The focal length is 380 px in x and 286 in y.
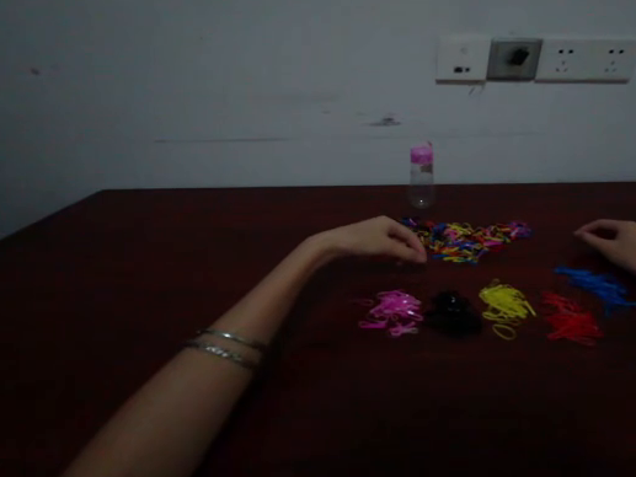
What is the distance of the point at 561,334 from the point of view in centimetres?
34.7

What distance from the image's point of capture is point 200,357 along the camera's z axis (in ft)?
1.012

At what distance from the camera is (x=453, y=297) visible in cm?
40.7

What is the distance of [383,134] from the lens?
0.664 m

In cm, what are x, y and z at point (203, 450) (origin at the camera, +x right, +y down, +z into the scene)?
(-6.8, 17.6, 30.3)

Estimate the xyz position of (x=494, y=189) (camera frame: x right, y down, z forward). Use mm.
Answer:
(379, -135, 758)

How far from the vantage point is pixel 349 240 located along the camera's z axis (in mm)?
386

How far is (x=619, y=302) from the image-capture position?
0.360m

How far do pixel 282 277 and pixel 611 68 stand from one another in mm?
670

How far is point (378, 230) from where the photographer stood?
40.8cm

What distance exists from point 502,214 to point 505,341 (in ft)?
1.573

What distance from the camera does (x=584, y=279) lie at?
15.70 inches

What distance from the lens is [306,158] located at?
2.373 ft

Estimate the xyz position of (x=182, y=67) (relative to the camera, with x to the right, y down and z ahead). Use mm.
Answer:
(-225, -378, 645)

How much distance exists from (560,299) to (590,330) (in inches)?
2.00

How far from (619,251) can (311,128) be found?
55.0cm
